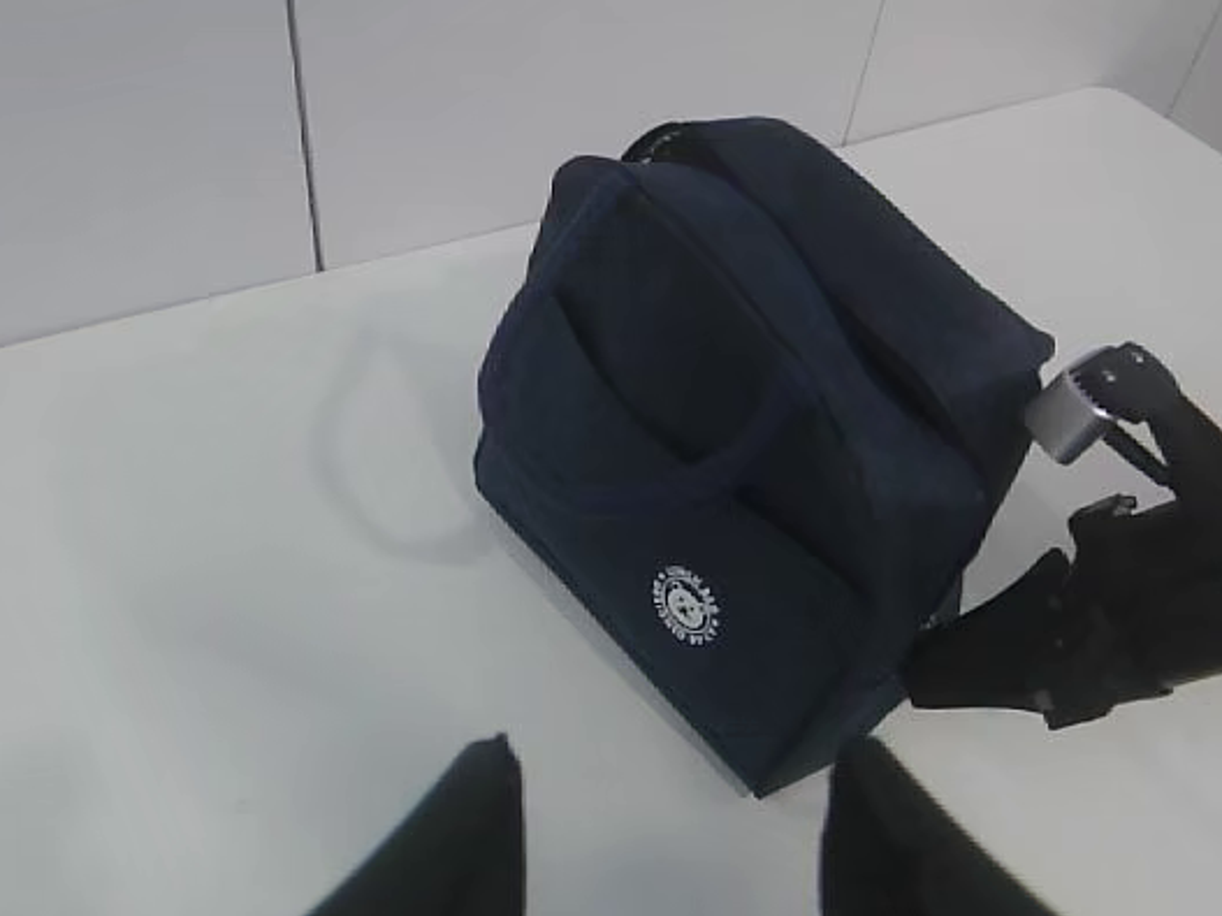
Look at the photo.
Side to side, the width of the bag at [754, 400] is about 0.194 m.
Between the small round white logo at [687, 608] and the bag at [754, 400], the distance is 0.098 m.
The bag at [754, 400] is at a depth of 0.366 m.
